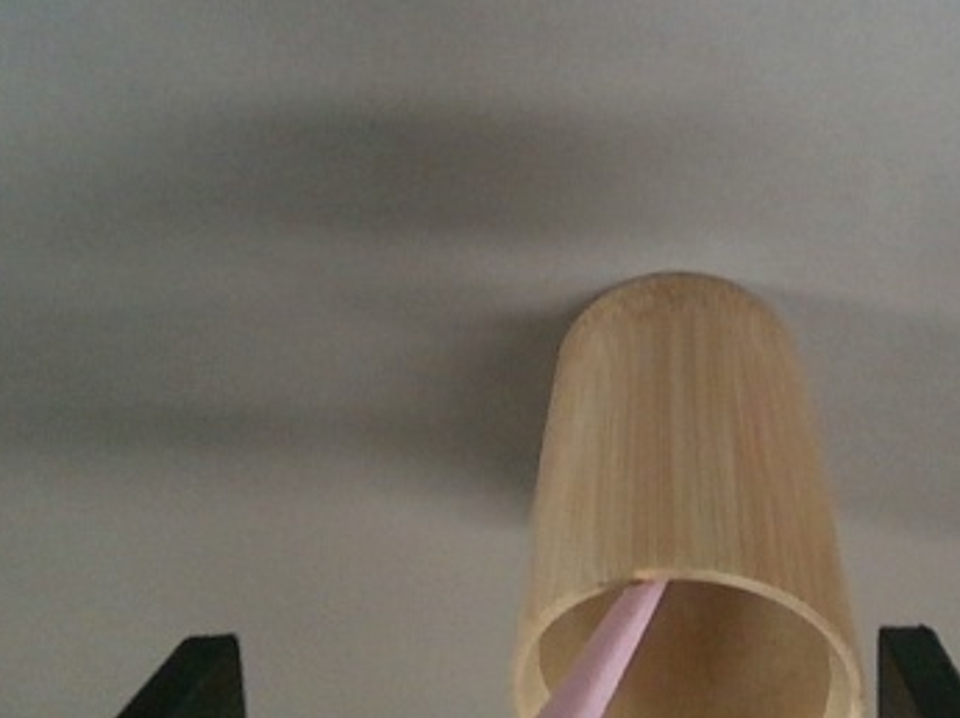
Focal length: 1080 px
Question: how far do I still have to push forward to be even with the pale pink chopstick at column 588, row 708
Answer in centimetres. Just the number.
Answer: 4.5

